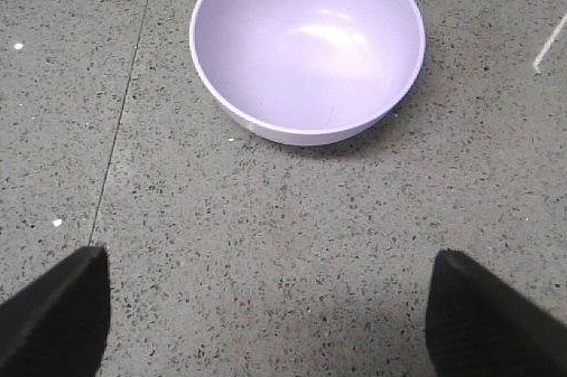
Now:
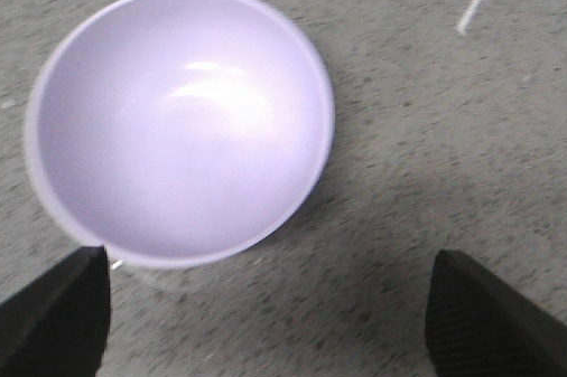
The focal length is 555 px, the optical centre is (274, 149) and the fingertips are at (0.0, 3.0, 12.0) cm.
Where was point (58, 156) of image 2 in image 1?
[207, 53]
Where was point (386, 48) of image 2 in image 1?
[470, 24]
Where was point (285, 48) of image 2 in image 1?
[399, 6]
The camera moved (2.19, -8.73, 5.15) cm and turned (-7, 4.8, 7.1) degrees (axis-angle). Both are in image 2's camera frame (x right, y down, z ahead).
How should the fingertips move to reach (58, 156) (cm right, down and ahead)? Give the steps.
Same point in image 1: (207, 53)
Lens distortion: small
Without the rotation = (207, 53) rotated by (7, -4.8, -7.1) degrees = (140, -8)
Parallax in y = -8 - 156 = -164 px
Pixels from centre = -8 - 149 = -157 px
Depth = (focal length * move down - pixels from centre * move ahead) / parallax = (555 * (-8.73) - (-157) * 5.15) / (-164) = (-4845.15 - (-808.55)) / (-164) = -4036.6 / (-164) = 24.6 cm
Right of the camera = (x - centre x) * depth / focal length = (58 - 274) * 24.6 / 555 = -9.6 cm
Down from the camera = (y - centre y) * depth / focal length = (156 - 149) * 24.6 / 555 = 0.3 cm
From the fingertips = (right, down, depth) - fingertips = (-9.6, 0.3, 24.6) - (0.0, 3.0, 12.0) = (-9.6, -2.7, 12.6) cm
Would the fingertips close on that exact spot? no
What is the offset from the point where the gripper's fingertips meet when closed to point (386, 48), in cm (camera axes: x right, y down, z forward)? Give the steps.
Same point in image 1: (470, 24)
Lens distortion: small
Without the rotation = (470, 24) rotated by (7, -4.8, -7.1) degrees = (404, -67)
Parallax in y = -67 - 48 = -115 px
Pixels from centre = -67 - 149 = -216 px
Depth = (focal length * move down - pixels from centre * move ahead) / parallax = (555 * (-8.73) - (-216) * 5.15) / (-115) = (-4845.15 - (-1112.4)) / (-115) = -3732.75 / (-115) = 32.5 cm
Right of the camera = (x - centre x) * depth / focal length = (386 - 274) * 32.5 / 555 = 6.6 cm
Down from the camera = (y - centre y) * depth / focal length = (48 - 149) * 32.5 / 555 = -5.9 cm
From the fingertips = (right, down, depth) - fingertips = (6.6, -5.9, 32.5) - (0.0, 3.0, 12.0) = (6.6, -8.9, 20.5) cm
Would the fingertips close on that exact spot? no
